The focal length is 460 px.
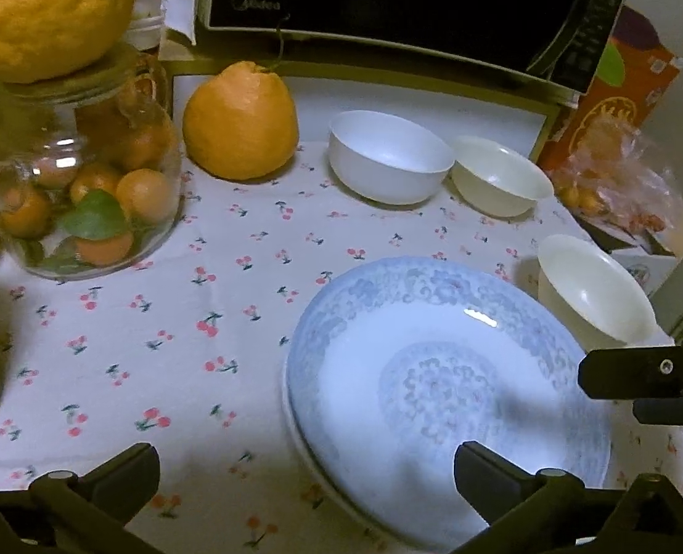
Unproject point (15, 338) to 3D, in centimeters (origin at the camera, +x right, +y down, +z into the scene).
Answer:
(-18.6, 2.9, 21.3)

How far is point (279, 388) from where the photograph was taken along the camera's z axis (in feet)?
0.760

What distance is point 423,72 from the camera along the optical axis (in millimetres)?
464

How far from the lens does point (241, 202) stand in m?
0.341

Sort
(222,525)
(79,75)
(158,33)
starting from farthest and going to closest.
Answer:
(158,33) → (79,75) → (222,525)

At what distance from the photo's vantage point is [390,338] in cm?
25.5

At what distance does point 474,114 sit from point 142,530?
0.533 m

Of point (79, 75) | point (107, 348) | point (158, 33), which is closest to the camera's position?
point (79, 75)

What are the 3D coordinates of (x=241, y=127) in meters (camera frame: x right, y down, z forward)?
(-0.073, -0.115, 0.329)

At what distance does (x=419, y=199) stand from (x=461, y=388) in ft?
0.633

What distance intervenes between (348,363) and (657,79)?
30.71 inches

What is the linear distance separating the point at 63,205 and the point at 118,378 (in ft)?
0.381

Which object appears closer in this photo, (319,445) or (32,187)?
(319,445)

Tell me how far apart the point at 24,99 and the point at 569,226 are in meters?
0.491

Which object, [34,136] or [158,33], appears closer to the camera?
[34,136]

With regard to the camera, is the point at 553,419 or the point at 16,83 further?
the point at 553,419

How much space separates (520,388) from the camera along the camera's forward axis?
248mm

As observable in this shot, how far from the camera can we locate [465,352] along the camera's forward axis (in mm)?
260

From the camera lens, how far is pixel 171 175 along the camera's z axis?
29.6 centimetres

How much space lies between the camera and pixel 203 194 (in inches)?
13.38

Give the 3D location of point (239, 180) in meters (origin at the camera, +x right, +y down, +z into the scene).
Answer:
(-0.084, -0.082, 0.372)

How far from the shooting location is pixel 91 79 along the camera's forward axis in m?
0.199

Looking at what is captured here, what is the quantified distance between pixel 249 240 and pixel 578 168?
0.623 metres
